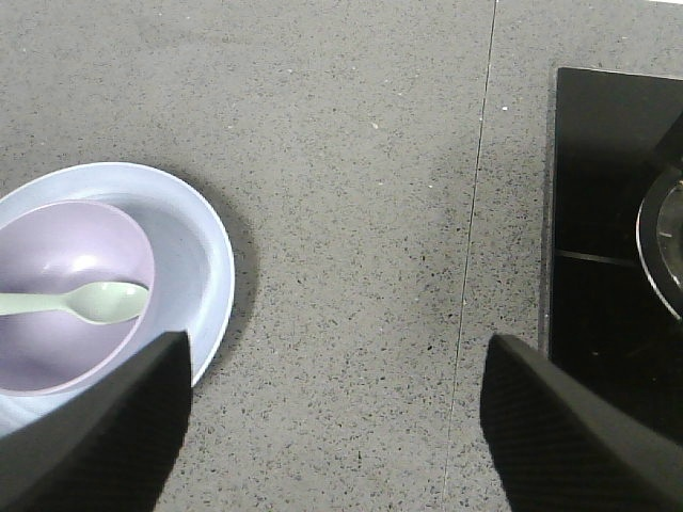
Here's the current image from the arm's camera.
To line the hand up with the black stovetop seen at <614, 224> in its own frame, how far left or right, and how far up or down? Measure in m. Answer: right by 0.210 / down by 0.064
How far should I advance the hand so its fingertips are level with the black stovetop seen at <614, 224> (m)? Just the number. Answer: 0.279
